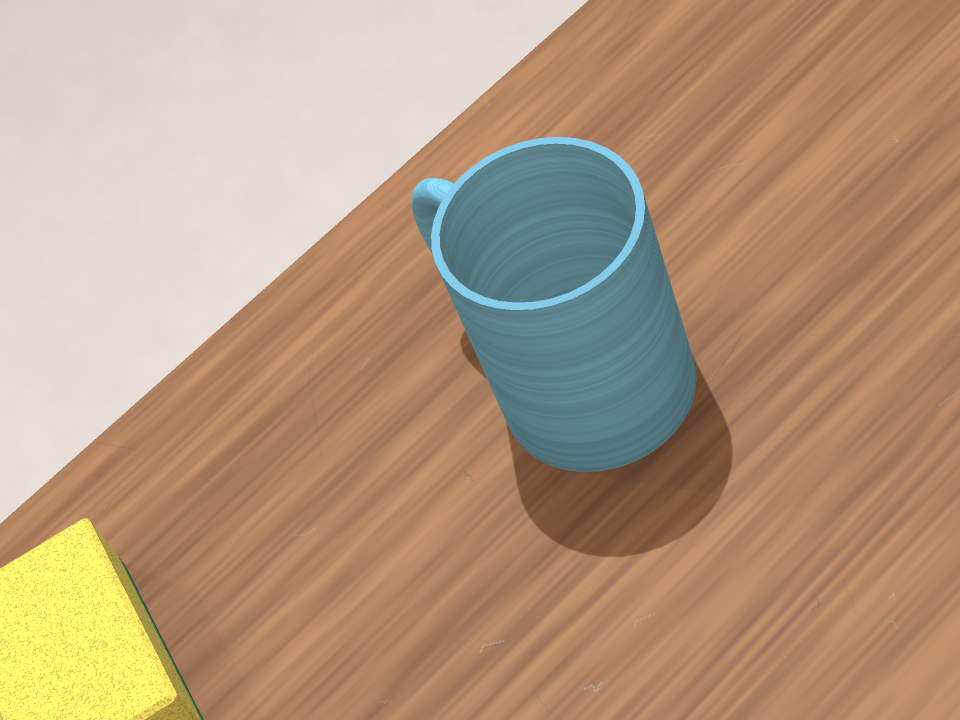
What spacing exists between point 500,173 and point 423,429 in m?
0.11

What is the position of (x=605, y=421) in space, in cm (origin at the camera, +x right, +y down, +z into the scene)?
(4.4, 2.2, 70.9)

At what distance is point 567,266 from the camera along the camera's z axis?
2.459 ft

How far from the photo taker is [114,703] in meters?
0.69

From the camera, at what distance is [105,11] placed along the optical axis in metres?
2.21

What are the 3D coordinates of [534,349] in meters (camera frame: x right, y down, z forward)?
(0.018, -0.003, 0.674)

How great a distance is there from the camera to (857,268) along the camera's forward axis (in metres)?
0.76

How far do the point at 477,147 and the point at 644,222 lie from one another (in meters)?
0.19

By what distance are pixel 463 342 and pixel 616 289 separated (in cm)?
13.3

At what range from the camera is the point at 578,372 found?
2.244 ft

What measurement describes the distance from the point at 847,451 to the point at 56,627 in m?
0.28

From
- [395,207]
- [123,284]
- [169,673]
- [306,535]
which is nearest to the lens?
[169,673]

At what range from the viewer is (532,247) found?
73.7cm

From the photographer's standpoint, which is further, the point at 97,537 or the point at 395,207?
the point at 395,207

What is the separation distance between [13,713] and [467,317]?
207mm

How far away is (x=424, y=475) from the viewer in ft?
2.47

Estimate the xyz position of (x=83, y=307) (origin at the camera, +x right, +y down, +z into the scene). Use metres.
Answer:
(-0.385, -0.051, 1.966)

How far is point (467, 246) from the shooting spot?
2.328 feet

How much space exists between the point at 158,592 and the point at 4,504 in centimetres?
114.2

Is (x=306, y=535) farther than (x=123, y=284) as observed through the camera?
No

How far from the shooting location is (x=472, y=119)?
33.48 inches

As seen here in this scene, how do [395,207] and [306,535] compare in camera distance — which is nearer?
[306,535]

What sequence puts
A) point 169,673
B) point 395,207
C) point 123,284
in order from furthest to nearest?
point 123,284
point 395,207
point 169,673
